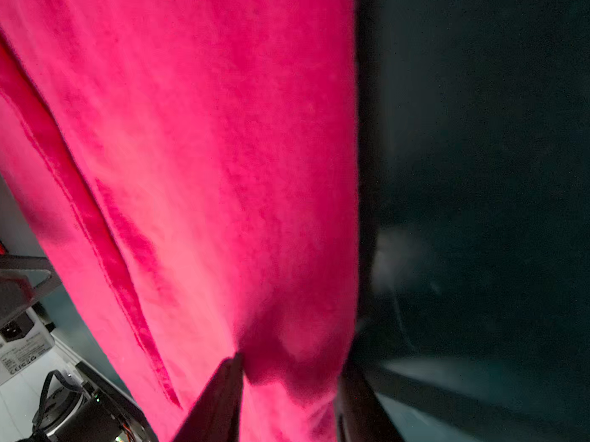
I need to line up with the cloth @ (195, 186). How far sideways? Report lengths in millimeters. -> Left 23 millimeters
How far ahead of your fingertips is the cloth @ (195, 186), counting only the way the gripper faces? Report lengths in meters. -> 0.013 meters
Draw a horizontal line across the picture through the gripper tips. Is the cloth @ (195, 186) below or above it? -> Above
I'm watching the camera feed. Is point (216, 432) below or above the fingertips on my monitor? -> Below
